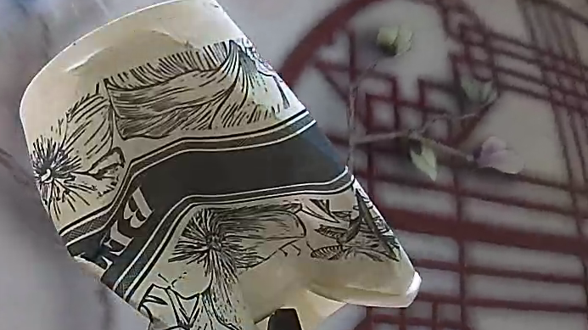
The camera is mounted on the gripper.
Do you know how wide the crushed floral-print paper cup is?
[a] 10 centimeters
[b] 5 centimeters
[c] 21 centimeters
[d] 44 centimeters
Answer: b
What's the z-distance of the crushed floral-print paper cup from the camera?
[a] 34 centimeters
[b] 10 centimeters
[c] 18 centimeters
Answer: b
